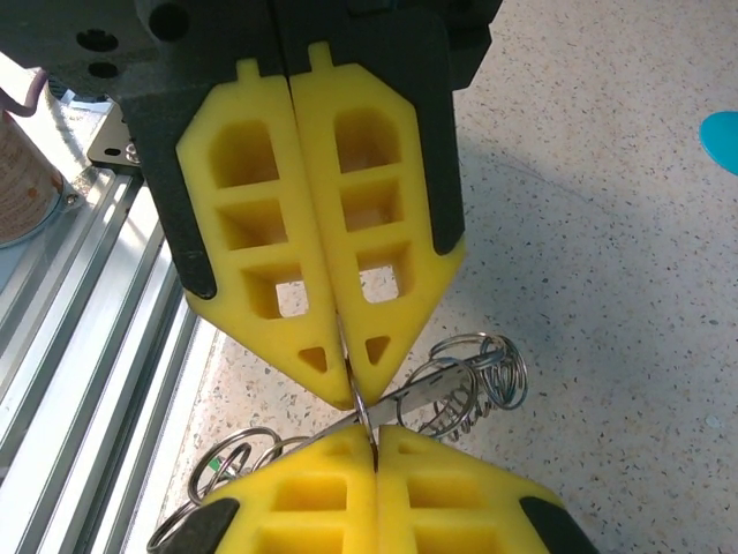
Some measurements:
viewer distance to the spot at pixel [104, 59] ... 8.4cm
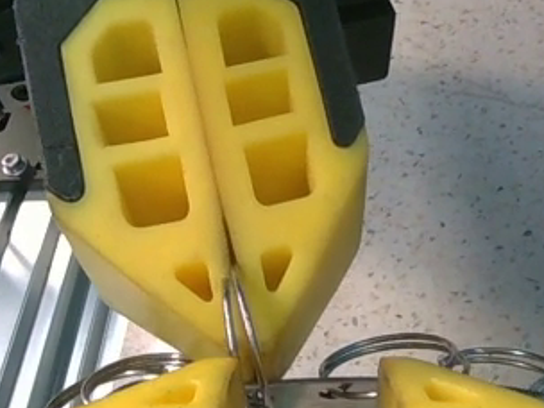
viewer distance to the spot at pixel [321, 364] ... 31.4cm
